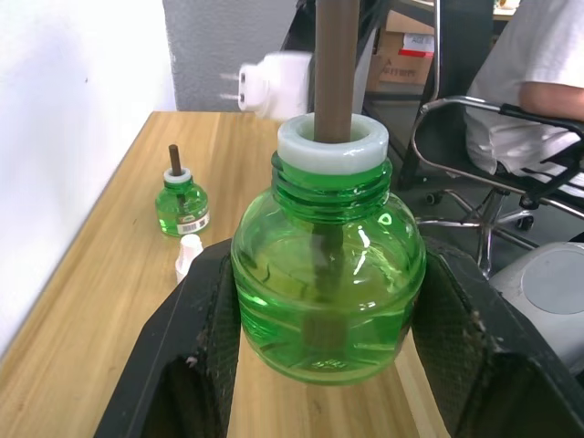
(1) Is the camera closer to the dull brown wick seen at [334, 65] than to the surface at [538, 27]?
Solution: yes
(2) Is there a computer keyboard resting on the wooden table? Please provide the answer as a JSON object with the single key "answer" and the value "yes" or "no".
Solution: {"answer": "no"}
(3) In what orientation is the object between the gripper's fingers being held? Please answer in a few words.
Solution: Upright
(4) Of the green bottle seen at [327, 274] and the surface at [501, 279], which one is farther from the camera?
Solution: The surface at [501, 279], it's more distant.
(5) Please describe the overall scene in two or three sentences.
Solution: A black gripper holds a translucent green bottle with a white collar and a brown stick over a wooden table. A similar green bottle stands farther back on the table, and a white plug-in device with metal prongs is visible behind the held bottle. In the background, there are cardboard boxes and a person seated on a black chair with a metal frame.
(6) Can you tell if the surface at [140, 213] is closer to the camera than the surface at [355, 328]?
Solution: no
